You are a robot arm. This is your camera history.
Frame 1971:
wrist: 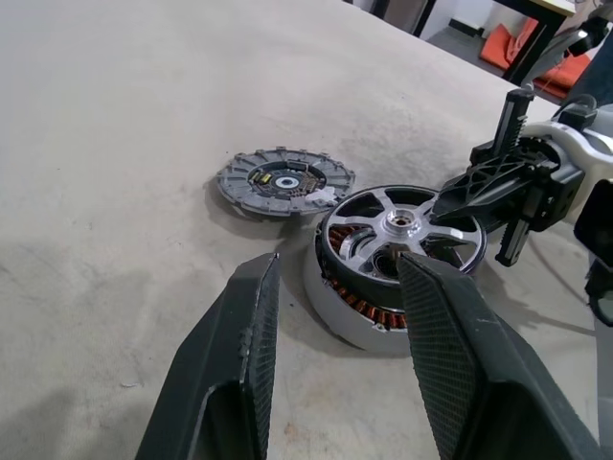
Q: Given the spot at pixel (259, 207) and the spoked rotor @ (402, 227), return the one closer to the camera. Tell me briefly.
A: The spoked rotor @ (402, 227), I think.
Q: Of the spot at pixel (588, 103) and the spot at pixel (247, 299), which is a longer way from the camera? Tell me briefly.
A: The spot at pixel (588, 103) is the more distant one.
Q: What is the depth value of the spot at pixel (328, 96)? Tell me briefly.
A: 15.2 inches or so.
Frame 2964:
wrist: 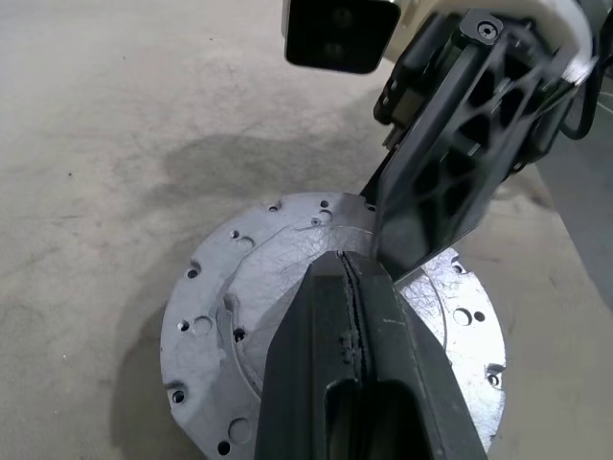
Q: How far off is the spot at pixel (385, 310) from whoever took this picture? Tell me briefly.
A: It's about 2.6 inches away.
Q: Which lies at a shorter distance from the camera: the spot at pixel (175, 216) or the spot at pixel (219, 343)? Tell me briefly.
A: The spot at pixel (219, 343) is in front.
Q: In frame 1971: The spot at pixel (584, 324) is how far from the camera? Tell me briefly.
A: 10.2 inches or so.
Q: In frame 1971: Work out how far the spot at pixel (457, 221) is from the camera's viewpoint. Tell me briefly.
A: About 8.0 inches.
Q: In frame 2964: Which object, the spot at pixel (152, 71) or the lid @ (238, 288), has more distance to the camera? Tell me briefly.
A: The spot at pixel (152, 71) is more distant.
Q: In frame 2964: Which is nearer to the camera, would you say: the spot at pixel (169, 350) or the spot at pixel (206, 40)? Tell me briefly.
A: The spot at pixel (169, 350) is closer to the camera.
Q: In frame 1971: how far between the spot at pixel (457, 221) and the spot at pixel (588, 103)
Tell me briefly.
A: Estimated: 5.8 inches.
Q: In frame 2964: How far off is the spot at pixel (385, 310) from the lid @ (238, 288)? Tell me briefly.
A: Approximately 2.0 inches.
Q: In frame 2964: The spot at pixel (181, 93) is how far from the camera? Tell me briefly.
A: 9.1 inches or so.
